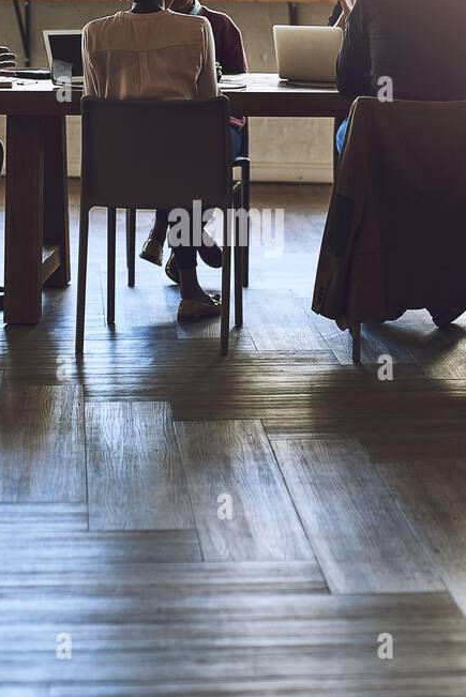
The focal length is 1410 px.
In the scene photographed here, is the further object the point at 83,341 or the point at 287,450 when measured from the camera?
the point at 83,341

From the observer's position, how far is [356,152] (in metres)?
3.79

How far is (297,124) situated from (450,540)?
5.16 metres

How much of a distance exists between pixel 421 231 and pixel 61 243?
164 centimetres

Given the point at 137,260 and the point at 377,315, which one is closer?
the point at 377,315

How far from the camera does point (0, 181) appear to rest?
25.6 feet

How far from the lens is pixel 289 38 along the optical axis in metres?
4.60

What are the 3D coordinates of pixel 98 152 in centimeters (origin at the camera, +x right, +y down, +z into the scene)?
(-39, -57, 406)

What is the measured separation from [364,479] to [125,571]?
0.71m

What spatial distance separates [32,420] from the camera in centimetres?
350

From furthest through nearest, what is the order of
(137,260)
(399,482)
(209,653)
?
(137,260) > (399,482) > (209,653)

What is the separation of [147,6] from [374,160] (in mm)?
898

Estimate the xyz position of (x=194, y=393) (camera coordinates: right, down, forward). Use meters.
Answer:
(-0.10, 0.12, 3.76)

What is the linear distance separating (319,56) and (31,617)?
2647 mm

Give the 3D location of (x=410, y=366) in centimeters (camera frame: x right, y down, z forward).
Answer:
(51, 5, 406)

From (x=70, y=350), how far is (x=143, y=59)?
2.89 ft

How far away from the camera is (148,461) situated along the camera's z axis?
3.21 m

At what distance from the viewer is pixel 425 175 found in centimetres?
383

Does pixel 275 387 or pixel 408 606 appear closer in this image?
pixel 408 606

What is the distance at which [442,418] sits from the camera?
3562mm

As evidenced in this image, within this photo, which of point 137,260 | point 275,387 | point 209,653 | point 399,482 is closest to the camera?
point 209,653

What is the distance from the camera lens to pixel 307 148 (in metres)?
7.71

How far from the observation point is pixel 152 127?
4.00 metres
